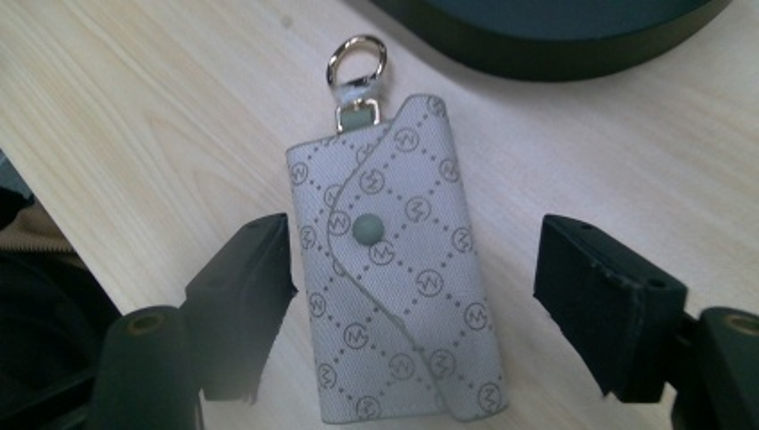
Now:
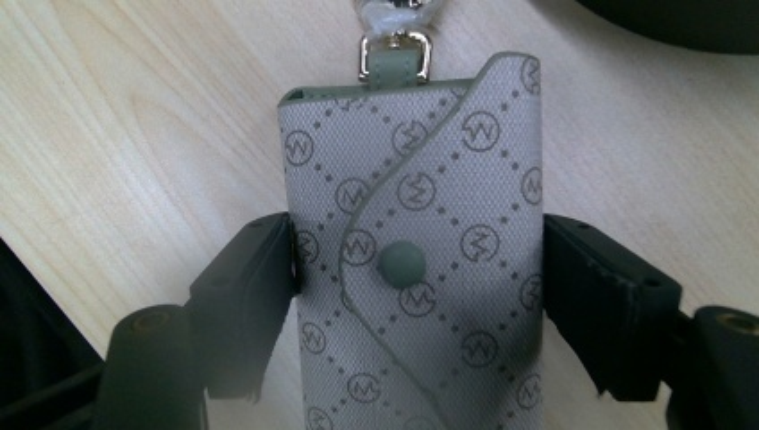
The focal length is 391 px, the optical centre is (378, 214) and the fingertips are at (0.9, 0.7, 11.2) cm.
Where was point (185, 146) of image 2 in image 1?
[227, 196]
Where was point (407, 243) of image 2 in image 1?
[370, 214]
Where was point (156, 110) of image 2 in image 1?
[209, 177]
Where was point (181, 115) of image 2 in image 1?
[226, 177]
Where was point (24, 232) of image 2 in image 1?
[113, 274]
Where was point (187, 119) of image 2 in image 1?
[229, 179]
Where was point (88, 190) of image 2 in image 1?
[161, 239]
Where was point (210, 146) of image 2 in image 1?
[244, 193]
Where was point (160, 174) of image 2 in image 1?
[210, 219]
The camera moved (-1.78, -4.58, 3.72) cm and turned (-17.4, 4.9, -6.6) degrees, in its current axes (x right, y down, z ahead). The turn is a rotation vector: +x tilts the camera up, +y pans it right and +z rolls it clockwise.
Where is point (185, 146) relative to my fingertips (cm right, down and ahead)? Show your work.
Match in image 1: (227, 196)
Lens distortion: small
With the camera's turn undone = (227, 196) rotated by (17.4, -4.9, 6.6) degrees = (185, 46)
Parallax in y = 46 − 146 = -100 px
Pixels from centre = 46 − 214 = -168 px
Depth = (focal length × move down − pixels from centre × move ahead) ÷ parallax = (391 × (-4.58) − (-168) × 3.72) ÷ (-100) = (-1790.78 − (-624.96)) ÷ (-100) = -1165.82 ÷ (-100) = 11.7 cm
Right of the camera = (x − centre x) × depth ÷ focal length = (185 − 378) × 11.7 ÷ 391 = -5.8 cm
Down from the camera = (y − centre y) × depth ÷ focal length = (146 − 214) × 11.7 ÷ 391 = -2.0 cm
From the fingertips = (right, down, depth) − fingertips = (-5.8, -2.0, 11.7) − (0.9, 0.7, 11.2) = (-6.7, -2.7, 0.5) cm
If I closed now, would that point be between the fingertips? no
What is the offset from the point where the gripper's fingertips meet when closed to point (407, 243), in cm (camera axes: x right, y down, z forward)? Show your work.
Match in image 1: (370, 214)
Lens distortion: small
With the camera's turn undone = (370, 214) rotated by (17.4, -4.9, 6.6) degrees = (342, 88)
Parallax in y = 88 − 243 = -155 px
Pixels from centre = 88 − 214 = -126 px
Depth = (focal length × move down − pixels from centre × move ahead) ÷ parallax = (391 × (-4.58) − (-126) × 3.72) ÷ (-155) = (-1790.78 − (-468.72)) ÷ (-155) = -1322.06 ÷ (-155) = 8.5 cm
Right of the camera = (x − centre x) × depth ÷ focal length = (407 − 378) × 8.5 ÷ 391 = 0.6 cm
Down from the camera = (y − centre y) × depth ÷ focal length = (243 − 214) × 8.5 ÷ 391 = 0.6 cm
From the fingertips = (right, down, depth) − fingertips = (0.6, 0.6, 8.5) − (0.9, 0.7, 11.2) = (-0.3, -0.1, -2.7) cm
If I closed now, would that point be between the fingertips? maybe
